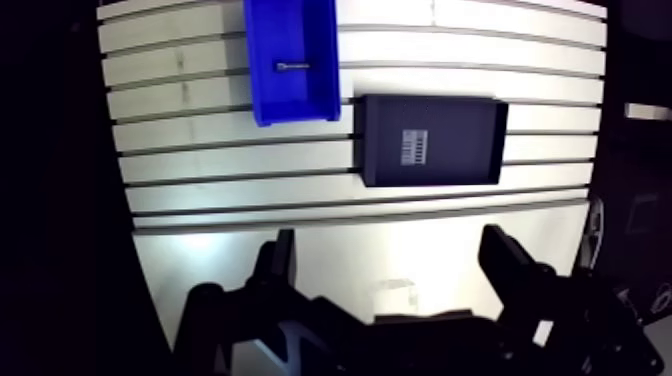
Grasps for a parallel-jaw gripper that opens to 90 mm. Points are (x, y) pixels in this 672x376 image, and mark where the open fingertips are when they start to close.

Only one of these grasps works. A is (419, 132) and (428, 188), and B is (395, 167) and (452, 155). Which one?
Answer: A

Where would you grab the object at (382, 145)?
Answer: [[448, 116], [461, 80]]

